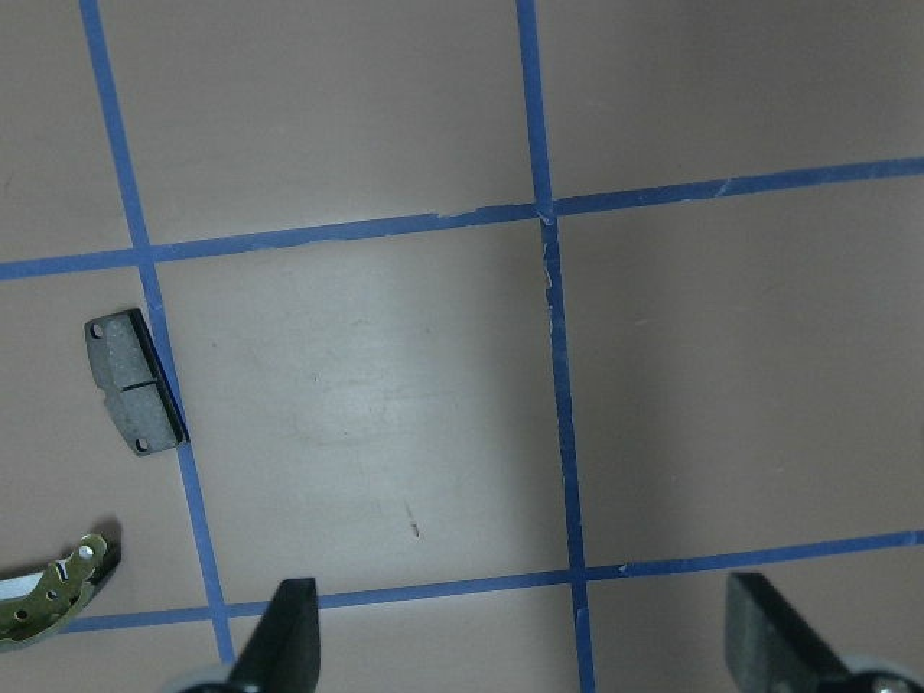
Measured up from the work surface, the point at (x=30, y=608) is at 2.3 centimetres.
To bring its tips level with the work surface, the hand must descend 25.6 centimetres.
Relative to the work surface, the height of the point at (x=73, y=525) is 0.0 centimetres.
